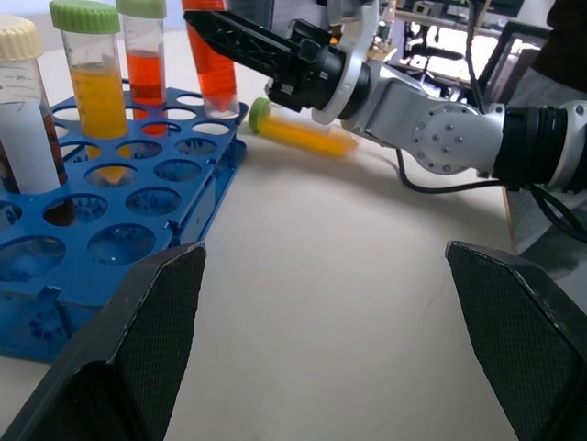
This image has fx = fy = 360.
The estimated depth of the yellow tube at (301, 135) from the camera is 36.5cm.
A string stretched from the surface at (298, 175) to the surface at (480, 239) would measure 15.9cm.
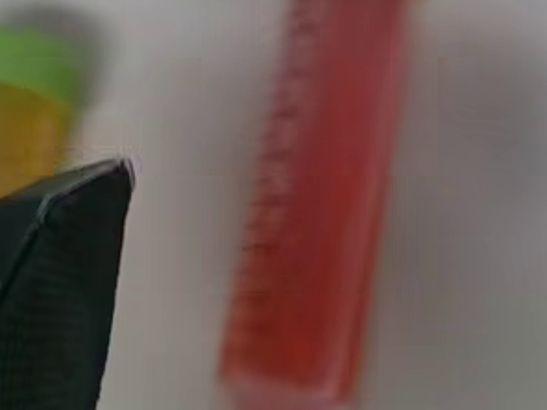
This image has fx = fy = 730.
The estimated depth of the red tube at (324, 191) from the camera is 14.6cm.
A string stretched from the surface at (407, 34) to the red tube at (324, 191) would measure 4.1cm.
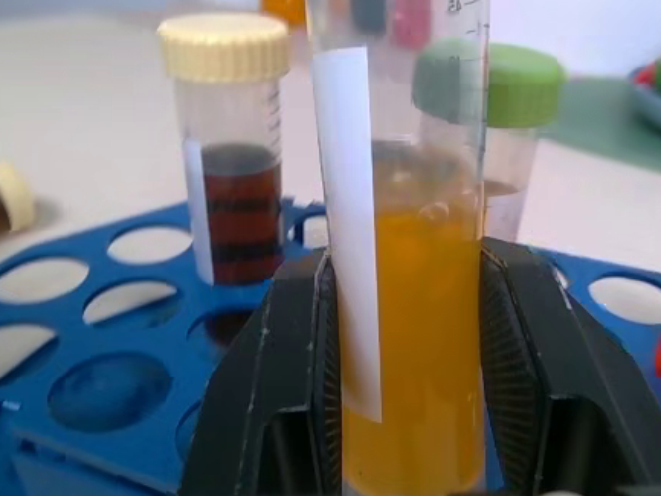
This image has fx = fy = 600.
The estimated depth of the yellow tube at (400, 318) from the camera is 9.1cm.
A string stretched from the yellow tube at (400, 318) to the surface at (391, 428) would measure 2.0cm.
